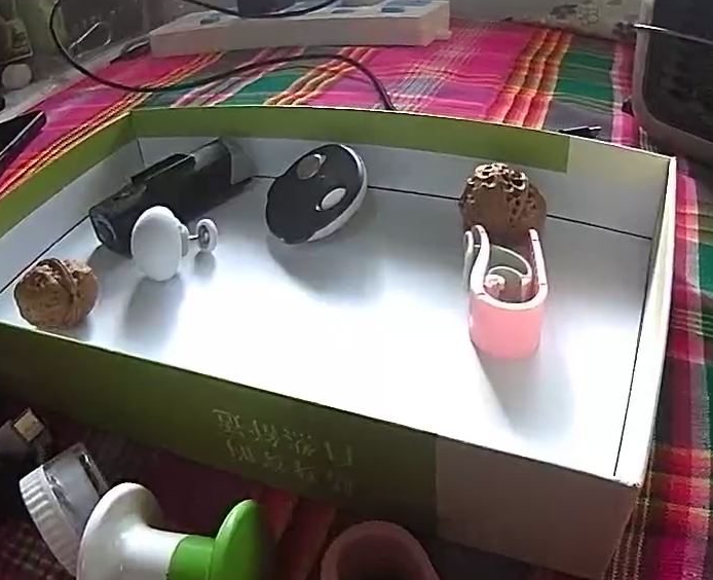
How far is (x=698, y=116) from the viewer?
0.26 meters

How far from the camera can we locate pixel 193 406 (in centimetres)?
13.4

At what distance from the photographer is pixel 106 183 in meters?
0.28

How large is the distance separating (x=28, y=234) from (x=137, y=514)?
0.573ft

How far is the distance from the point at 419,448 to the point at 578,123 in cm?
25.8

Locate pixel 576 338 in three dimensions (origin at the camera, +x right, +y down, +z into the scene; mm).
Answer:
(64, 13, 176)

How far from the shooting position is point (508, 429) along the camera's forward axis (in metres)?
0.15

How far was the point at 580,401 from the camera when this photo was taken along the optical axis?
157mm

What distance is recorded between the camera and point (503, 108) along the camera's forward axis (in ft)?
1.10

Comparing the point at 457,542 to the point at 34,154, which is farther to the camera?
the point at 34,154

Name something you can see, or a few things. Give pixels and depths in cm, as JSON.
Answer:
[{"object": "green-and-white knob", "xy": [173, 577], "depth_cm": 10.4}, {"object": "box", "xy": [233, 404], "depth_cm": 12.8}]

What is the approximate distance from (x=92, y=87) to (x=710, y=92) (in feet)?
1.50

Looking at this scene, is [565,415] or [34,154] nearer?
[565,415]

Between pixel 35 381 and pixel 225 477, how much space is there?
2.60 inches

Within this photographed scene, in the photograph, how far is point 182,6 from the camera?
27.13 inches

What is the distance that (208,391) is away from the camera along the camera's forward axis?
0.13 meters

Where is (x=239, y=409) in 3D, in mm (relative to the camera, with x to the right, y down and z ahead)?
(-24, 24, 128)
